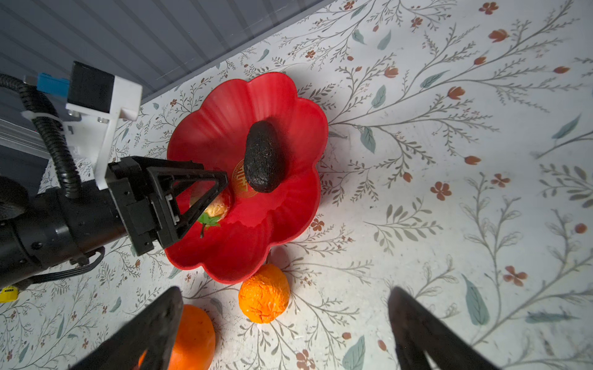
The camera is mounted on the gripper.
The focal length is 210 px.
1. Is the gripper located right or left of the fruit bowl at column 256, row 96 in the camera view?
right
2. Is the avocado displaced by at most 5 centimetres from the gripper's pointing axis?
yes
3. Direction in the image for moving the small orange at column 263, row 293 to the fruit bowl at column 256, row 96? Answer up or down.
up
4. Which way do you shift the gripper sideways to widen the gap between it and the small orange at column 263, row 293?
right
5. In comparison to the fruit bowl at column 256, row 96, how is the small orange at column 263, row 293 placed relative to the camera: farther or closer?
closer
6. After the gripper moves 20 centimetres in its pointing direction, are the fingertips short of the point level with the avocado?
no
